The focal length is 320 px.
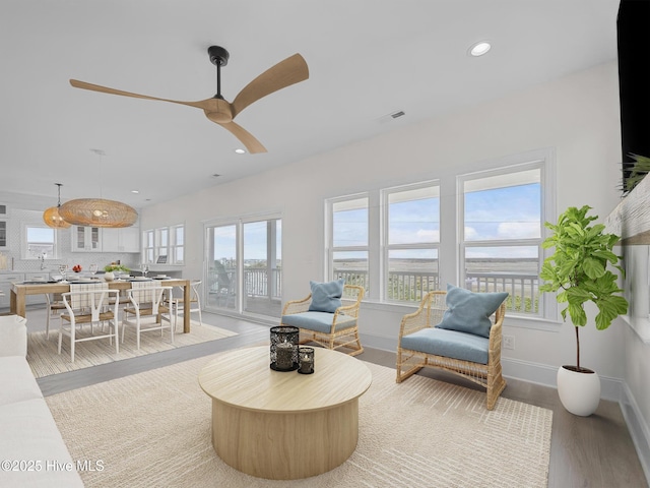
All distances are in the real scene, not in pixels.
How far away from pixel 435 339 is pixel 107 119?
413cm

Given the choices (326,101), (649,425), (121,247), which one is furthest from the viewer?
(121,247)

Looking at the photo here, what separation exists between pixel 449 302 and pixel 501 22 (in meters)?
2.26

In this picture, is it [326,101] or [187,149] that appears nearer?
[326,101]

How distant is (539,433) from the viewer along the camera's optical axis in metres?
2.06

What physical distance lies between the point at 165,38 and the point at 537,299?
12.7 feet

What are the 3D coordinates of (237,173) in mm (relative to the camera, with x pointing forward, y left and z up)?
(5820, 1621, 1303)

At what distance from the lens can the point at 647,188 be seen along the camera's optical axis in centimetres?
114

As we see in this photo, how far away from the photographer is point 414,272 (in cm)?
389

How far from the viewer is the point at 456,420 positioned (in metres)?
2.23

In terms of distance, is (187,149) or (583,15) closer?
(583,15)

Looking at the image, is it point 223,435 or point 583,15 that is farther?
point 583,15

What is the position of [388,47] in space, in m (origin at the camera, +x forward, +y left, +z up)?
(2.37, -0.48, 1.48)

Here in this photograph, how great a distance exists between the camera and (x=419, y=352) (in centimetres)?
273

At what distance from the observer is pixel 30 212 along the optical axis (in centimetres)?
760

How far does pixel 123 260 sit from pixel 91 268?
445 cm

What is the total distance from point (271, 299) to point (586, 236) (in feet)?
16.7

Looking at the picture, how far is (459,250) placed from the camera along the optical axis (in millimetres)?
3479

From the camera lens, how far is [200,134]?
405 cm

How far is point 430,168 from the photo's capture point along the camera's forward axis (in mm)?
3658

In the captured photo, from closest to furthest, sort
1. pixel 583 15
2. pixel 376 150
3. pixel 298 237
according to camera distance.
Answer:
pixel 583 15, pixel 376 150, pixel 298 237

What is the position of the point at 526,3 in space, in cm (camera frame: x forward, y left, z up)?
(199, -127, 152)

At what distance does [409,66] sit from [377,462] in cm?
285
